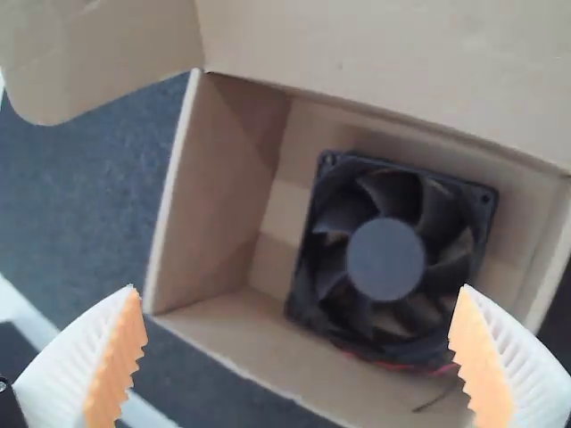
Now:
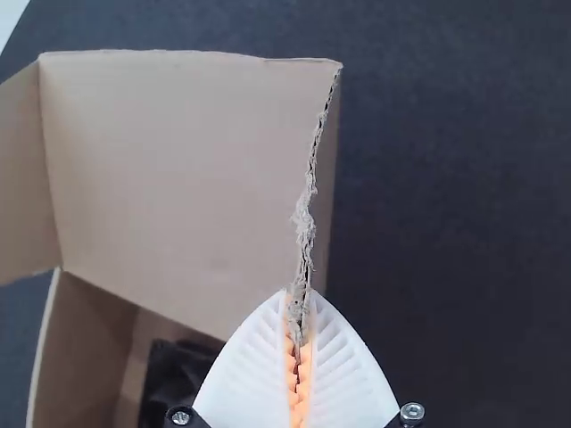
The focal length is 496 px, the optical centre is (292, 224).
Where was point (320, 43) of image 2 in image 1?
out of view
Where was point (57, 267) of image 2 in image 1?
[195, 68]
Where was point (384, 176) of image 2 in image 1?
out of view
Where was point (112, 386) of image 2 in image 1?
[254, 220]
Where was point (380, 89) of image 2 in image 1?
out of view
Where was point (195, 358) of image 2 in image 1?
[380, 170]
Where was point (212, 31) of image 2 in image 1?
out of view
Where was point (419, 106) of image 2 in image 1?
out of view
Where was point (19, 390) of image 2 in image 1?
[115, 249]
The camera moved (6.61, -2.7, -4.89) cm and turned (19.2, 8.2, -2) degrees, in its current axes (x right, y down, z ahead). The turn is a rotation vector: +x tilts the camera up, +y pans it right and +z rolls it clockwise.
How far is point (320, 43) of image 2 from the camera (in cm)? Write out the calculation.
Match in image 1: out of view, so can't triangulate
Depth ≈ 34.6 cm
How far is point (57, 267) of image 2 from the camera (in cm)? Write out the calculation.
Match in image 1: (195, 68)
Lens distortion: too large to triangulate
Depth ≈ 25.5 cm
